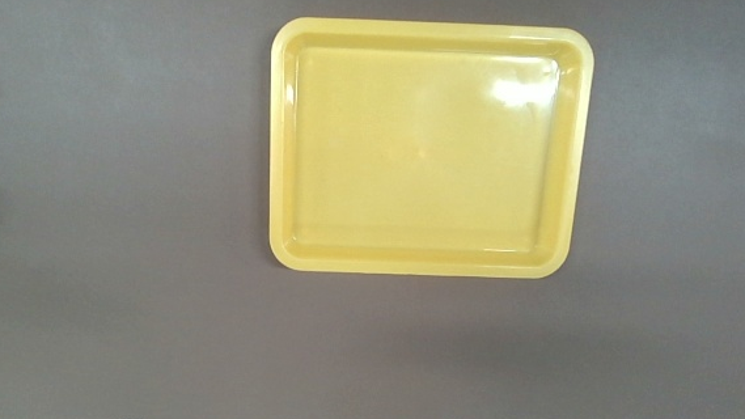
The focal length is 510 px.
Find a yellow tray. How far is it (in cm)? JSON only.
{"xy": [426, 139], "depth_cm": 56.6}
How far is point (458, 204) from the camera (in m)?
0.582
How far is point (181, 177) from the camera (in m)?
0.574
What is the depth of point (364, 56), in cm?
54.8
